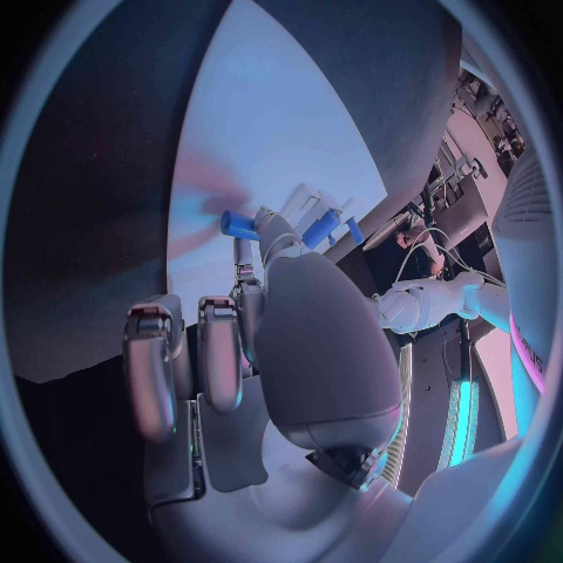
**Say whether the point at column 378, row 144 is located less than 8 centimetres from the camera that shot this.**
no

**Who is nearer to the camera, the point at column 191, row 196 or the point at column 273, row 199?**
the point at column 191, row 196

**Quick one: depth of the point at column 298, row 226, in cm?**
around 17.8 centimetres

**What's the distance to the point at column 256, row 154 from the camera position, in cm?**
around 8.9 centimetres

**What's the distance to the point at column 333, row 135 from the camera position, in cm?**
around 10.1 centimetres

**Let me know the depth of the point at column 343, row 115. (in cm)**
around 8.7 centimetres

